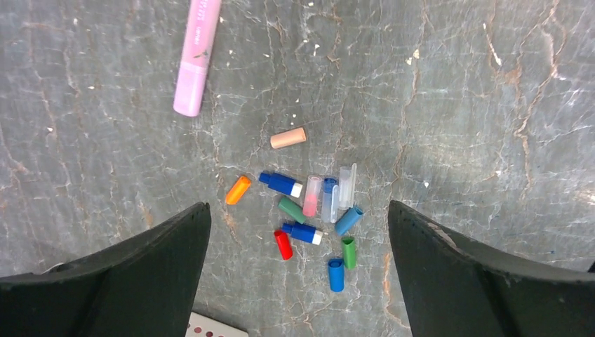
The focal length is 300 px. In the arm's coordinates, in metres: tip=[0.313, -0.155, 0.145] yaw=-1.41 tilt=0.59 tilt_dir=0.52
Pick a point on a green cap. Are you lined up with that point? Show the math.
Green cap: pixel (350, 255)
Spot straight below the gripper: (333, 142)
Gap right in the picture ≈ 0.020 m
Gap up in the picture ≈ -0.112 m
Picture right, in the arm's axes = (cos(yaw), sin(yaw)) = (cos(-1.41), sin(-1.41)) = (0.160, -0.987)
Picture up, in the arm's axes = (-sin(yaw), cos(yaw)) = (0.987, 0.160)
Move = gap right × picture right + gap up × picture up = 0.020 × (0.160, -0.987) + (-0.112) × (0.987, 0.160) = (-0.107, -0.038) m
Goal = tip + move = (0.313, -0.155) + (-0.107, -0.038) = (0.206, -0.193) m
Length of the move = √((-0.107)² + (-0.038)²) = 0.114 m
Lined up (within 0.02 m)? 0.114 ≥ 0.02, so no
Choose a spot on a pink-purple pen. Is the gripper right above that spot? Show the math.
Pink-purple pen: pixel (203, 15)
Spot straight below the gripper: (333, 142)
Gap right in the picture ≈ -0.105 m
Gap up in the picture ≈ 0.104 m
Picture right, in the arm's axes = (cos(yaw), sin(yaw)) = (cos(-1.41), sin(-1.41)) = (0.160, -0.987)
Picture up, in the arm's axes = (-sin(yaw), cos(yaw)) = (0.987, 0.160)
Move = gap right × picture right + gap up × picture up = -0.105 × (0.160, -0.987) + 0.104 × (0.987, 0.160) = (0.086, 0.120) m
Goal = tip + move = (0.313, -0.155) + (0.086, 0.120) = (0.399, -0.035) m
Length of the move = √(0.086² + 0.120²) = 0.148 m
Lined up (within 0.02 m)? 0.148 ≥ 0.02, so no
